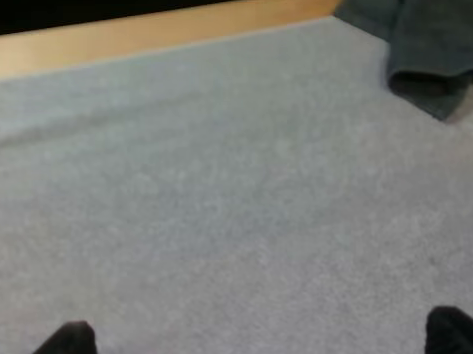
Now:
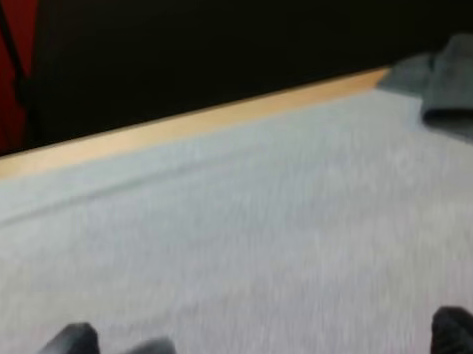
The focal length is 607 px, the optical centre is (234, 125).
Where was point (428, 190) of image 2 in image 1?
[391, 187]
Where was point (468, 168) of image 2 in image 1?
[435, 159]
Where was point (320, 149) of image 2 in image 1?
[269, 108]
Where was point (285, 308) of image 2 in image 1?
out of view
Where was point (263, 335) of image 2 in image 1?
out of view
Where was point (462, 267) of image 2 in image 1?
hidden
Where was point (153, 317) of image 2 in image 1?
out of view
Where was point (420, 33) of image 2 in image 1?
out of view
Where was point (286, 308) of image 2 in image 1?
out of view
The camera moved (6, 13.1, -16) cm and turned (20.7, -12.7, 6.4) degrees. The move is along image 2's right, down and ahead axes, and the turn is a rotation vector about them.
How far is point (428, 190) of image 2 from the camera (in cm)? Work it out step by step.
In image 1: (391, 187)
Lens distortion: small
With the camera's turn undone = (391, 187) rotated by (-20.7, 12.7, -6.4) degrees = (597, 415)
Parallax in y = 415 - 190 = 225 px
Pixels from centre = 415 - 125 = 290 px
Depth = (focal length · move down - pixels from centre · move ahead) / parallax = (607 · 13.1 - 290 · (-16)) / 225 = (7951.7 - (-4640)) / 225 = 12591.7 / 225 = 56.0 cm
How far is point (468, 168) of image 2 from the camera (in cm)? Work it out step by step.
In image 1: (435, 159)
Lens distortion: small
With the camera's turn undone = (435, 159) rotated by (-20.7, 12.7, -6.4) degrees = (645, 375)
Parallax in y = 375 - 168 = 207 px
Pixels from centre = 375 - 125 = 250 px
Depth = (focal length · move down - pixels from centre · move ahead) / parallax = (607 · 13.1 - 250 · (-16)) / 207 = (7951.7 - (-4000)) / 207 = 11951.7 / 207 = 57.7 cm
